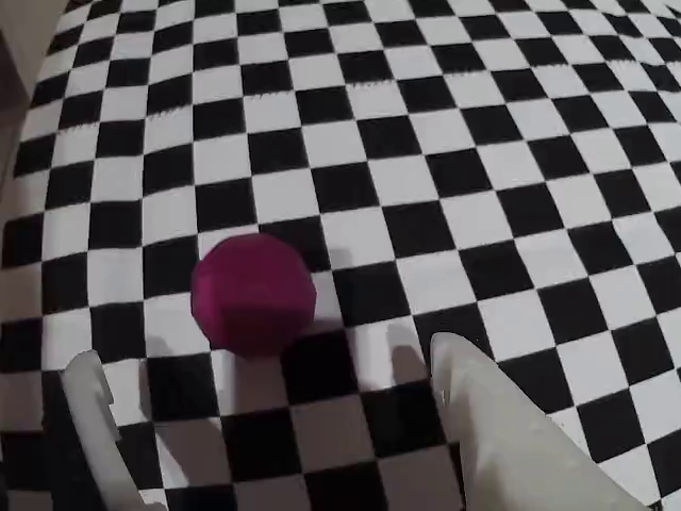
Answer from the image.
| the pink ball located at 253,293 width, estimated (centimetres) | 3 |
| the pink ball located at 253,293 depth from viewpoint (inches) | 6 |
